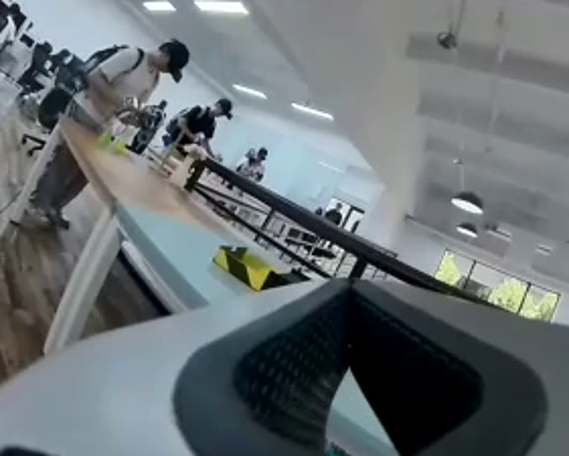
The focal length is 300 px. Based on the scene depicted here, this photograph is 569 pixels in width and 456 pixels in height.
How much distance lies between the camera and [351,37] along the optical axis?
275.9 cm

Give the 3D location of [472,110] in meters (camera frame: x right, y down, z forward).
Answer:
(3.012, -1.771, 4.061)

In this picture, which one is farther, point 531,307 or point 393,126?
point 531,307

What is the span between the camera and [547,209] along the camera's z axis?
4.914m

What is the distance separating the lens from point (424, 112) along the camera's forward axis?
4.740 meters

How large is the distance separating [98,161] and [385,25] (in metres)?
3.439

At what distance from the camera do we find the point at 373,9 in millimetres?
2738

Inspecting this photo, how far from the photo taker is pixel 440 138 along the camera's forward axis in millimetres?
5284

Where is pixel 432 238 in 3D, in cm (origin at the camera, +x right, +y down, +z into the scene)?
(318.0, 34.1, 633.5)

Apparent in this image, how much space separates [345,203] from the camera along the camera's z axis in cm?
582.1

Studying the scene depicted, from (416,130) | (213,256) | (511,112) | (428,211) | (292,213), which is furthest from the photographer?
(428,211)

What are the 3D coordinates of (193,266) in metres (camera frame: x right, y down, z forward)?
(-0.254, 0.112, 0.893)

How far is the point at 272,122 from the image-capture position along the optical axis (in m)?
6.534

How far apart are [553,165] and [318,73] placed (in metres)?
4.357

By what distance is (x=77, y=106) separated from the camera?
5.953 ft

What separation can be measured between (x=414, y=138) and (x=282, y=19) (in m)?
4.231

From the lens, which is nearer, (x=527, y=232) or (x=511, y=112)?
(x=511, y=112)

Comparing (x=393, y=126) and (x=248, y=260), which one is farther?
(x=393, y=126)

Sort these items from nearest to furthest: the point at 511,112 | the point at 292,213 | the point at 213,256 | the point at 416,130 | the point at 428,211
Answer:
the point at 213,256 → the point at 292,213 → the point at 511,112 → the point at 416,130 → the point at 428,211

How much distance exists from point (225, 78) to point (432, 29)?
438.0 cm

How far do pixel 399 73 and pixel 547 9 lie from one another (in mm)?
2266

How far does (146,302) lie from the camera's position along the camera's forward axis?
2073 mm

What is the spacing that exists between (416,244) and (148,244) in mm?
6361
